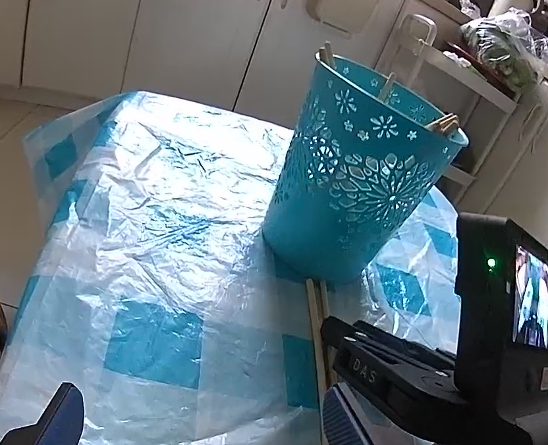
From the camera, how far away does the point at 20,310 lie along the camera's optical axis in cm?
19.9

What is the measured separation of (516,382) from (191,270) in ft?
0.716

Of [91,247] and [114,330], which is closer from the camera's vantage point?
[114,330]

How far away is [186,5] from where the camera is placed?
1.069 m

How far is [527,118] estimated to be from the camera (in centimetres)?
97.8

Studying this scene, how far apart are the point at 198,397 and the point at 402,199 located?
190 mm

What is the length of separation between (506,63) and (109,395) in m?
1.144

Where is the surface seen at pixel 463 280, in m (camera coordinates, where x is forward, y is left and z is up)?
(0.166, -0.085, -0.022)

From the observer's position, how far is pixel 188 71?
1.199 meters

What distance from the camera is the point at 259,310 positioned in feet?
0.914

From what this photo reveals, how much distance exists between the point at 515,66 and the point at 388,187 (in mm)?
947

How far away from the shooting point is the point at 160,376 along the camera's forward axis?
20.5 cm

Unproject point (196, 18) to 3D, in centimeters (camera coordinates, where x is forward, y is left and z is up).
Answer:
(109.5, 20.2, 62.1)

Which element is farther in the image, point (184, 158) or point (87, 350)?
point (184, 158)

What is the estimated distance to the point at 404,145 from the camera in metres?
0.248

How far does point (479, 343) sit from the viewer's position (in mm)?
149

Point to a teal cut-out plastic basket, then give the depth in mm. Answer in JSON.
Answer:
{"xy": [358, 173], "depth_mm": 269}

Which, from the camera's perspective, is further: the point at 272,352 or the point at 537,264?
the point at 272,352
